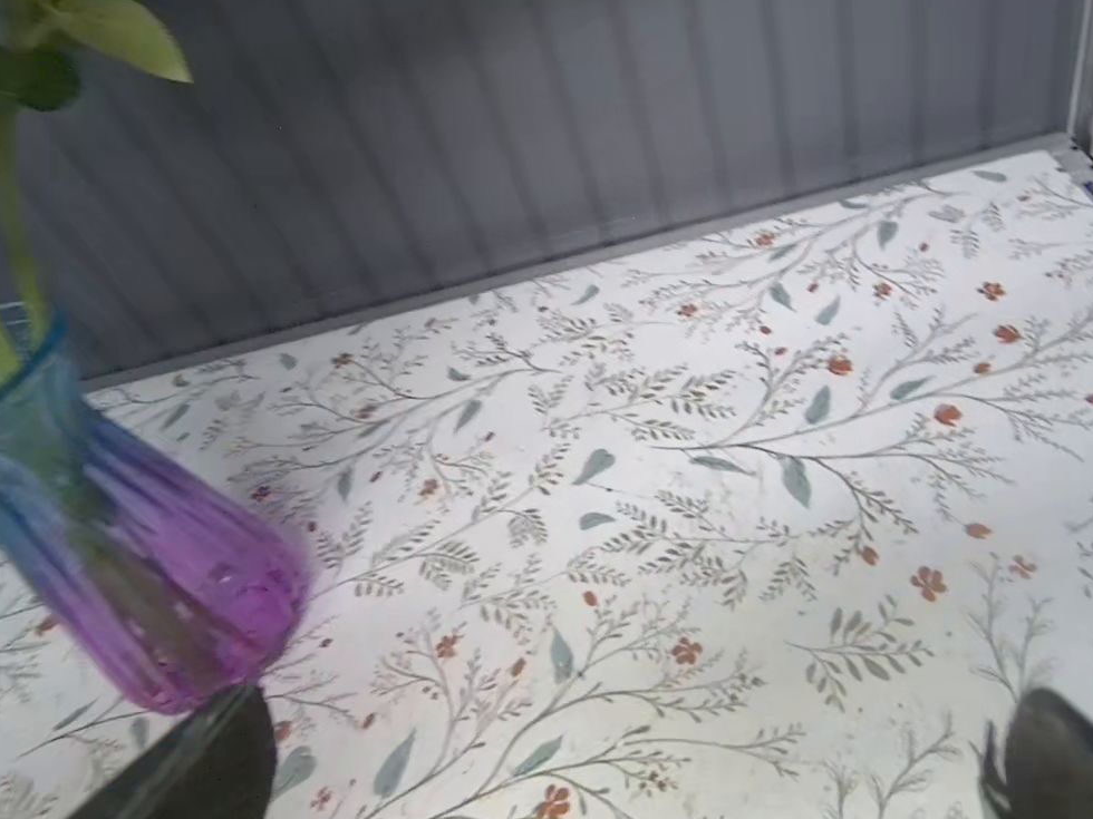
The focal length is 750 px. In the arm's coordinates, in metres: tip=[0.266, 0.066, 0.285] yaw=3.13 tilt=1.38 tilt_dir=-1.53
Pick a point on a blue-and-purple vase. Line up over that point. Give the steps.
Blue-and-purple vase: pixel (116, 533)
Spot straight below the gripper: below the image
Error right in the image ≈ -0.299 m
Error up in the image ≈ 0.185 m
Image right, in the arm's axes = (cos(yaw), sin(yaw)) = (cos(3.13), sin(3.13)) = (-1.000, 0.012)
Image up, in the arm's axes = (-sin(yaw), cos(yaw)) = (-0.012, -1.000)
Move = error right × image right + error up × image up = -0.299 × (-1.000, 0.012) + 0.185 × (-0.012, -1.000) = (0.297, -0.189) m
Goal = tip + move = (0.266, 0.066) + (0.297, -0.189) = (0.563, -0.123) m
Distance to move = √(0.297² + (-0.189)²) = 0.352 m
Already lined up (within 0.02 m)? 0.352 ≥ 0.02, so no
